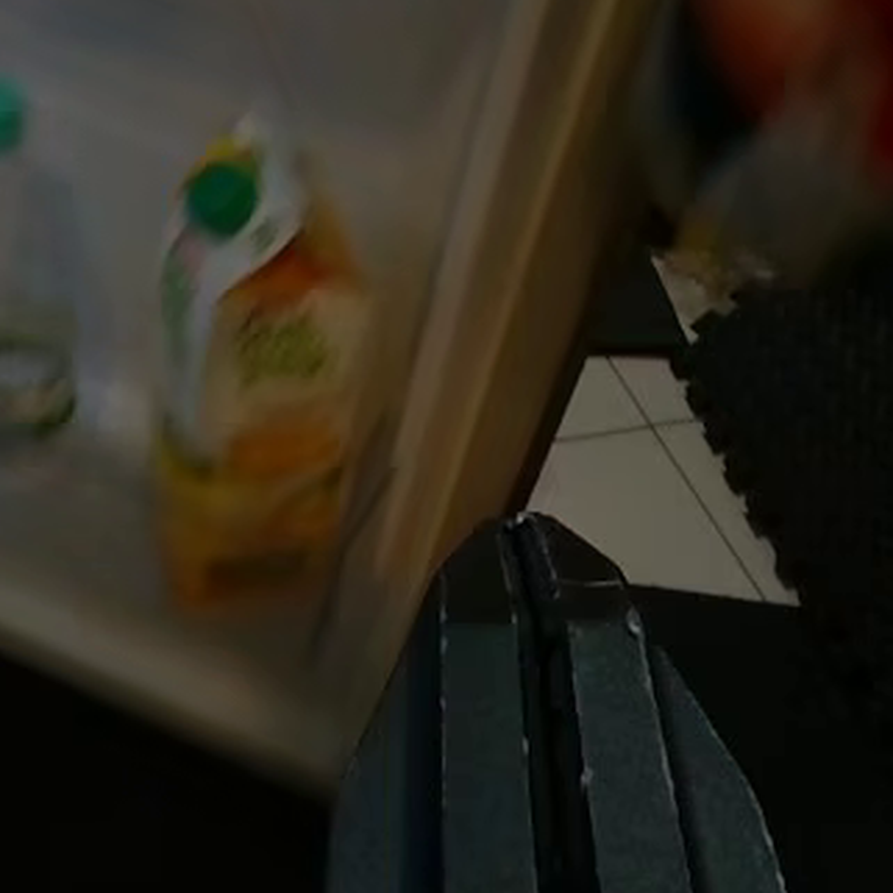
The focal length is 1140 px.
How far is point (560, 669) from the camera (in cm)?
8.0
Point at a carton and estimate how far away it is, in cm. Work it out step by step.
Pixel: (257, 382)
Opposite edges: (165, 363), (368, 363)
Apparent size = 368 − 165 = 203 px
Real size ≈ 6.7 cm
Depth = focal length × real size / apparent size = 1140 × 6.7 / 203 = 37.6 cm
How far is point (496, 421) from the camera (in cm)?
39.5
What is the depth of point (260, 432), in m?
0.384
